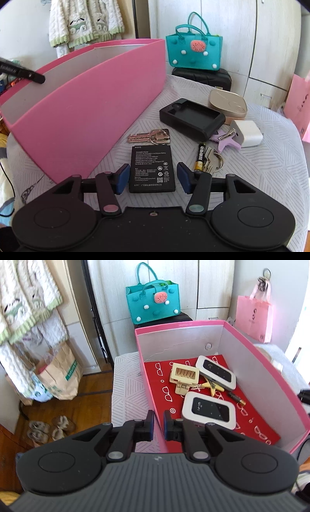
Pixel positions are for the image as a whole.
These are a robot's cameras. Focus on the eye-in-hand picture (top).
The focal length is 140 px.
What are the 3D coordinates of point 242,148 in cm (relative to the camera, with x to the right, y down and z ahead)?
(13.2, 2.1, 18.1)

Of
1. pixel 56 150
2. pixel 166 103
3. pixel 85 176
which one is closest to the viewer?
pixel 56 150

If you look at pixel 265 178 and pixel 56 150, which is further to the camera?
pixel 265 178

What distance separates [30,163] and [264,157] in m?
0.373

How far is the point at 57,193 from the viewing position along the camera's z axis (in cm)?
6.6

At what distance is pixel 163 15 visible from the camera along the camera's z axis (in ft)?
2.347

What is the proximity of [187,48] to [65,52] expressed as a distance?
0.788m

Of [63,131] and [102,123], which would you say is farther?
[102,123]

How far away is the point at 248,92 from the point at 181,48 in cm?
57.6

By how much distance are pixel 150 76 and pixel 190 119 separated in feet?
0.330

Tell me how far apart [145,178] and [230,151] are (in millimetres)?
124

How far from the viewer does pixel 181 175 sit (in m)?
0.111

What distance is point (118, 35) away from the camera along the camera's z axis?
96.2 cm

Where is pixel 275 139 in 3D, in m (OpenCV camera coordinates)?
(0.219, 0.010, 0.187)

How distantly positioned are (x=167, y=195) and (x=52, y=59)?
64.01 inches

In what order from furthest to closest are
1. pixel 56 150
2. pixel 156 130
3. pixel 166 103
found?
pixel 166 103 → pixel 156 130 → pixel 56 150

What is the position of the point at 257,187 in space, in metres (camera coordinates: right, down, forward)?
(0.129, 0.065, 0.135)

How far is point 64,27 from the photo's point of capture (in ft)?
1.904

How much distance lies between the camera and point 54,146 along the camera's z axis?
0.108 metres

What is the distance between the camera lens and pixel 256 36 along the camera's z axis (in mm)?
554

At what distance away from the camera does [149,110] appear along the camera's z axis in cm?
25.4

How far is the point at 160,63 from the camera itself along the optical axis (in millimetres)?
251
